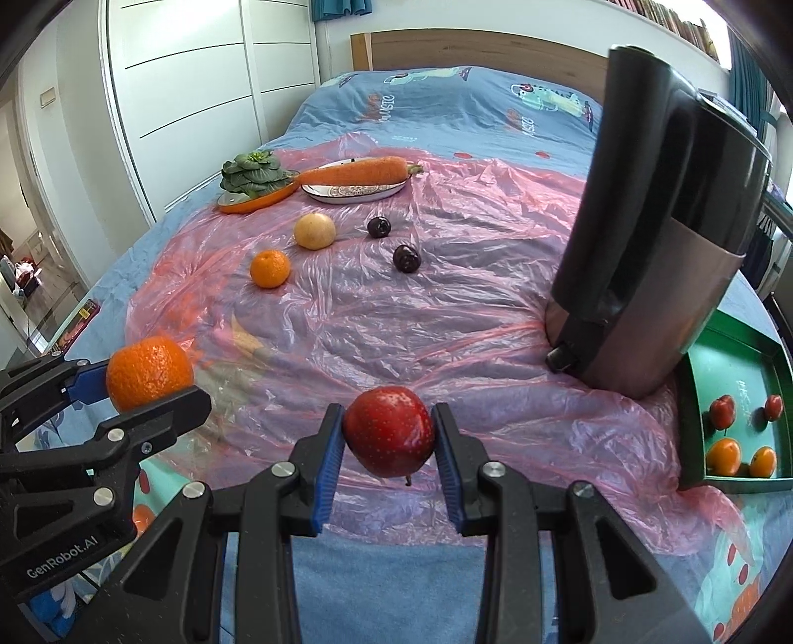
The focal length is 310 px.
Rotate the picture 90 degrees clockwise: which edge, top or bottom, is the orange @ [149, 370] now closer to?
top

If this image were projected onto a thin translucent screen, which side of the orange @ [149, 370] would the red apple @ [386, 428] seem to be on, left or right, to someone standing behind the screen?
left

